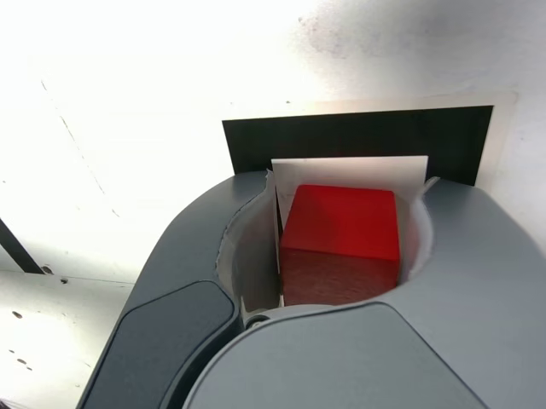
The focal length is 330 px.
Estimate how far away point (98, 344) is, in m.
0.298
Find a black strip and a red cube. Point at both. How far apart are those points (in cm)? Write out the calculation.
Black strip: pixel (26, 262), depth ≈ 24.0 cm
Red cube: pixel (339, 250), depth ≈ 11.3 cm
Difference across the image ≈ 20.3 cm
Depth difference = 24.0 − 11.3 = 12.7 cm
Distance = √(difference across the image² + depth difference²) = √(20.3² + 12.7²) = 23.9 cm
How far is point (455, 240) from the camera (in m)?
0.077
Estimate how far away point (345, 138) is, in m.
0.128
